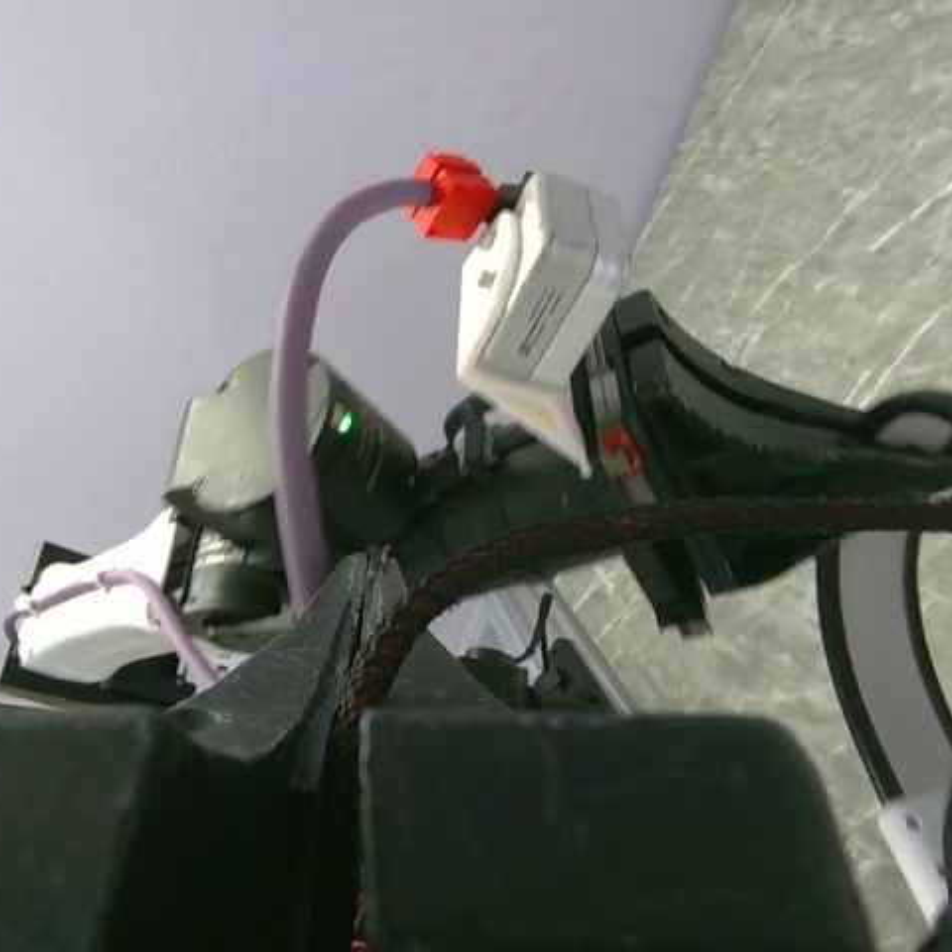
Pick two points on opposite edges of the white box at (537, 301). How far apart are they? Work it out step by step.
Real size ≈ 6.3 cm
Edges: (515, 419), (562, 177)
Size in the image = √((562 − 515)² + (419 − 177)²) = 247 px
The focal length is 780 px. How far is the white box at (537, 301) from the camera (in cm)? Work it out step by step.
Depth = focal length × real size ÷ size in the image = 780 × 6.3 ÷ 247 = 19.9 cm
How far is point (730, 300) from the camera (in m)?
0.627
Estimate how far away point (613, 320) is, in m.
0.244
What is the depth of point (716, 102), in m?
0.716
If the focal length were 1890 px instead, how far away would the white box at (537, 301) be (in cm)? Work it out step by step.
Depth = focal length × real size ÷ size in the image = 1890 × 6.3 ÷ 247 = 48.2 cm
